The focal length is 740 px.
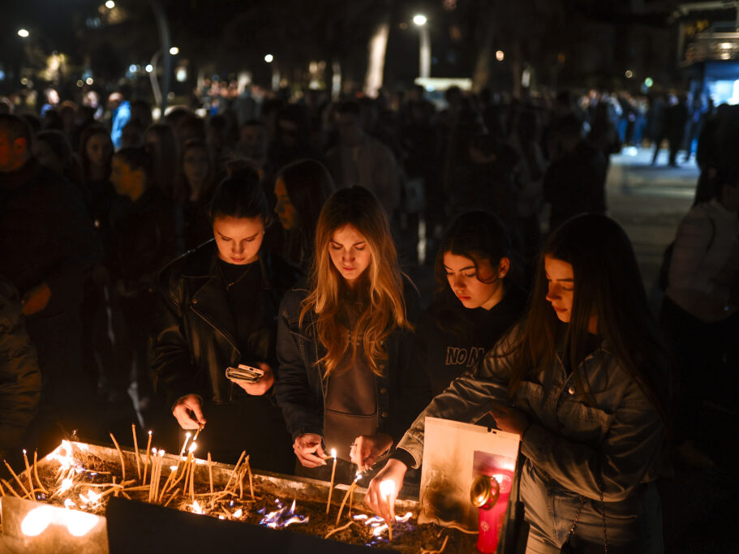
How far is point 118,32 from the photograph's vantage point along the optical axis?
4901 centimetres

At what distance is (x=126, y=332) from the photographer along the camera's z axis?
264 inches

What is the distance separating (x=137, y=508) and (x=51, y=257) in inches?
124

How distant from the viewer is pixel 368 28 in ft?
119

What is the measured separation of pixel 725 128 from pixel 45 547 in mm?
12289

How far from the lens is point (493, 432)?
7.31 ft

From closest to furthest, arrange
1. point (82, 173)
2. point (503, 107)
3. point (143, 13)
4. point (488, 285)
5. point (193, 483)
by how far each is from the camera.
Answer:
point (193, 483)
point (488, 285)
point (82, 173)
point (503, 107)
point (143, 13)

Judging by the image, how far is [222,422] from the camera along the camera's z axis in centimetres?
347

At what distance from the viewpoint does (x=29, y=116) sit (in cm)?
886

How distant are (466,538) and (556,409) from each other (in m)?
0.51

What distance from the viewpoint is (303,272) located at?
3.85 metres

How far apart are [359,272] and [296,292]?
31 centimetres

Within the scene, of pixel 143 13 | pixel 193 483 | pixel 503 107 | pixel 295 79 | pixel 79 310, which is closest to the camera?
pixel 193 483

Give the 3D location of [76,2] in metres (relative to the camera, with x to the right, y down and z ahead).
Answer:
(-21.03, -19.75, 53.35)

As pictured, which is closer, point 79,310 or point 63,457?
point 63,457

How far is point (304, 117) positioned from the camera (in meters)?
7.78

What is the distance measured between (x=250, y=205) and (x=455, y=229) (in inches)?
35.9

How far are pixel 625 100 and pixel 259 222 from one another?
88.4 feet

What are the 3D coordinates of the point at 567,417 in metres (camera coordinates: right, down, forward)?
(0.64, 0.45, 2.40)

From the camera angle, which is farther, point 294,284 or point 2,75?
point 2,75

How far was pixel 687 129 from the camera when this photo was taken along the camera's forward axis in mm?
23026

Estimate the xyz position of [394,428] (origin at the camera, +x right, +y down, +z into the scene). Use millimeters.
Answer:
(109, 661, 3236)

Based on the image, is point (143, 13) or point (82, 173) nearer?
point (82, 173)
